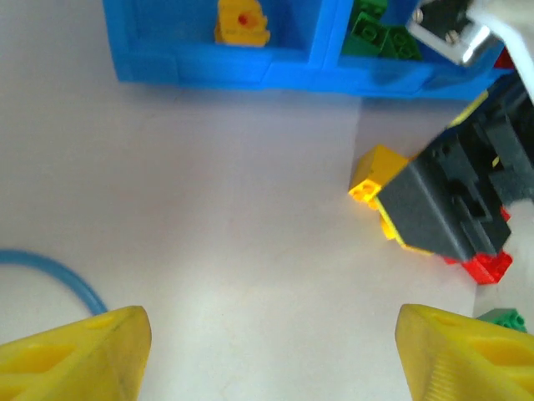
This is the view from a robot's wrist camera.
Panning which way, left or right, would be a mistake if you want the green brick at [506, 317] centred in the shot?
Answer:
left
If grasping right here misses the green brick at [506, 317], was the gripper too far to the right or left in the camera view?
Answer:
left
